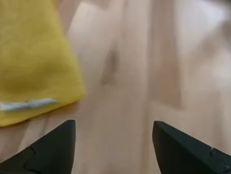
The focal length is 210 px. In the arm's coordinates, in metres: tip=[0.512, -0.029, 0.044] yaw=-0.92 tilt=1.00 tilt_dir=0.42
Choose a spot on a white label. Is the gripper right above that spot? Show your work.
White label: at (27, 105)
Spot straight below the gripper: (88, 161)
Offset right in the picture ≈ -0.049 m
Offset up in the picture ≈ 0.031 m
Picture right, in the arm's axes = (cos(yaw), sin(yaw)) = (cos(-0.92), sin(-0.92)) = (0.606, -0.796)
Picture up, in the arm's axes = (-sin(yaw), cos(yaw)) = (0.796, 0.606)
Move = offset right × picture right + offset up × picture up = -0.049 × (0.606, -0.796) + 0.031 × (0.796, 0.606) = (-0.005, 0.058) m
Goal = tip + move = (0.512, -0.029) + (-0.005, 0.058) = (0.507, 0.029) m
Length of the move = √((-0.005)² + 0.058²) = 0.058 m
Lined up (within 0.02 m)? 0.058 ≥ 0.02, so no
